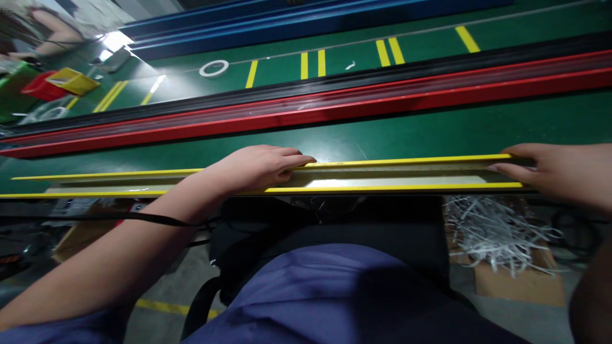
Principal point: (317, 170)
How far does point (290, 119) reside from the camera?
326 mm

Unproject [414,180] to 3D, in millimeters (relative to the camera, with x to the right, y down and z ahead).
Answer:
(173, 24, 264)

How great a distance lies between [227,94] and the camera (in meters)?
0.37

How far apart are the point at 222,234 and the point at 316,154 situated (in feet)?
1.39

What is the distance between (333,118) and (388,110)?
0.363 feet

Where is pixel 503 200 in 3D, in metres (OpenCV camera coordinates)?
(0.878, 0.183, 0.694)

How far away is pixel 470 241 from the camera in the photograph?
63.0cm

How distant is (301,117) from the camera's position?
0.32 m

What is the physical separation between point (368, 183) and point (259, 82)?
50.0 centimetres

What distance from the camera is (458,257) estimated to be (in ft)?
2.01

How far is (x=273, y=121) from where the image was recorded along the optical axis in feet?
1.10

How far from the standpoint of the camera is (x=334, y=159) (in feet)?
1.02

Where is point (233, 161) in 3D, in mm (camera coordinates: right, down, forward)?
(-118, -18, 208)

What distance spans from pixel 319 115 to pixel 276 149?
0.503ft

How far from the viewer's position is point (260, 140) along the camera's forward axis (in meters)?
0.37

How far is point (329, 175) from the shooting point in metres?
0.30
